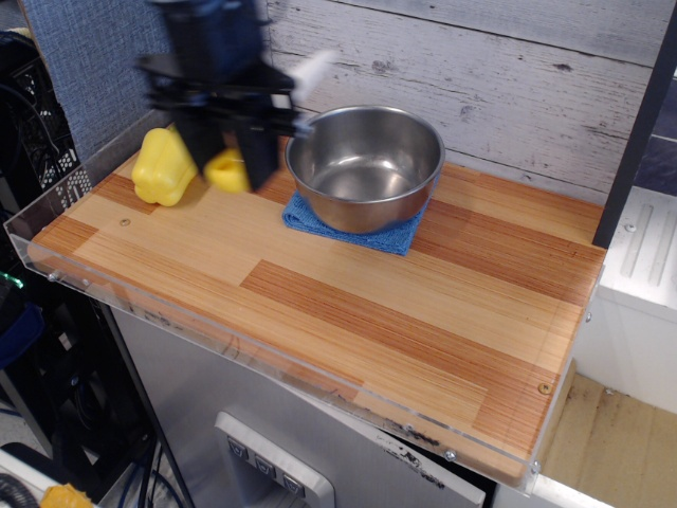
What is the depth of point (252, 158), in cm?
34.9
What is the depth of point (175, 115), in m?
0.358
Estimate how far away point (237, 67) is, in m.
0.337
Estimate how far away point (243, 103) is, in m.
0.348
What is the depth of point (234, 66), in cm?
33.5
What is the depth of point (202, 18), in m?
0.307
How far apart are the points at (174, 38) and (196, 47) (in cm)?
1.4
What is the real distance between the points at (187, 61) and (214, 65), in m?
0.017
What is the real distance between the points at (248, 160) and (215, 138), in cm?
4.5
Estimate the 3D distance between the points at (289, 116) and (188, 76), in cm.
5.8
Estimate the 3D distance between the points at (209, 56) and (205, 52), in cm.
0.3
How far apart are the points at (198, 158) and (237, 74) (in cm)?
6.4
